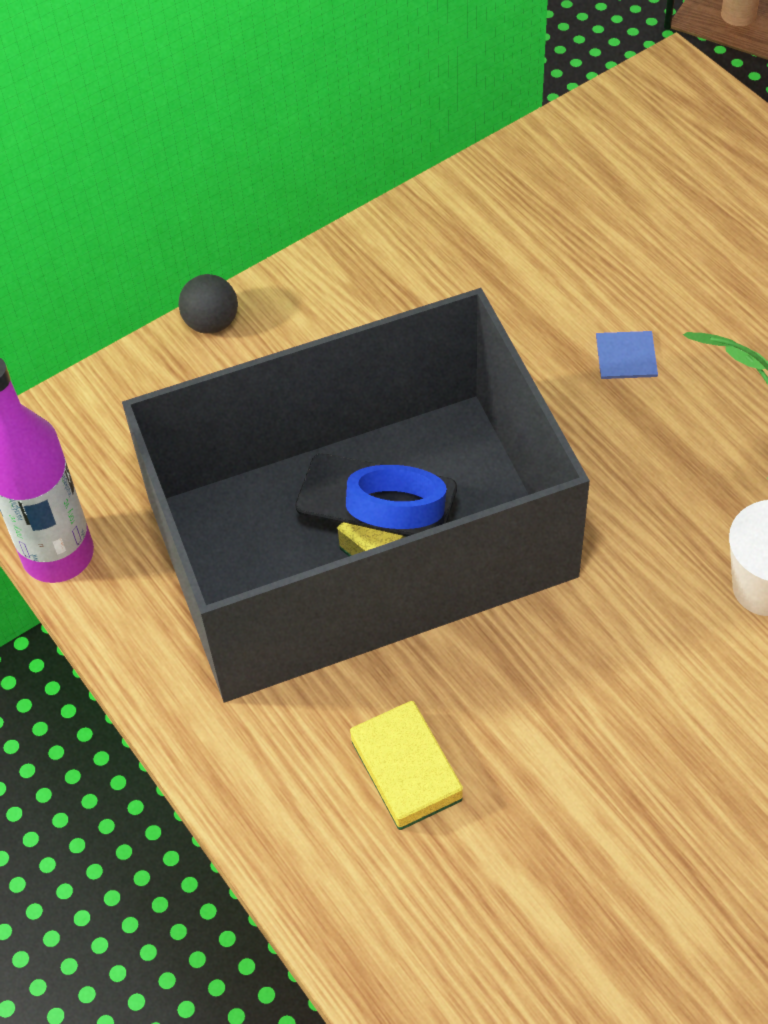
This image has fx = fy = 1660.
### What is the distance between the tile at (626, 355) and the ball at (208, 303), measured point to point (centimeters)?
47

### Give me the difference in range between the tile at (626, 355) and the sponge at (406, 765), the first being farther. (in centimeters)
29

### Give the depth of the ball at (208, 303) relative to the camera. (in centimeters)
183

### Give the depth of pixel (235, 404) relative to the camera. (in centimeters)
168

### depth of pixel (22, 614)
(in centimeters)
262

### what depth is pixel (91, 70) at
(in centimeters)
195

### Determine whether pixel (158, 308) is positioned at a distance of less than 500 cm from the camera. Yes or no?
Yes

